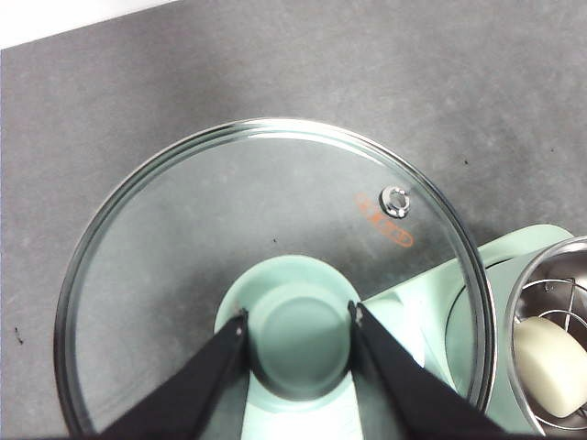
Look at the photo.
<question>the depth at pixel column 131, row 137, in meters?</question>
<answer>The depth is 0.413 meters.</answer>
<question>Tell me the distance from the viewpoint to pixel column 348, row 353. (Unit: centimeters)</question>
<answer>It's roughly 10.8 centimeters from the lens.</answer>
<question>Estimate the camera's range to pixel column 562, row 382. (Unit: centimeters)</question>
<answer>About 26.7 centimeters.</answer>
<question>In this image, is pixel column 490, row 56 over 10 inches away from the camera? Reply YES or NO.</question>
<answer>YES</answer>
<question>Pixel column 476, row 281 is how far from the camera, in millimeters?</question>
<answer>I'd estimate 164 millimeters.</answer>
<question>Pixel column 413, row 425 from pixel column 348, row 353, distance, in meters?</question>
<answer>My estimate is 0.038 meters.</answer>
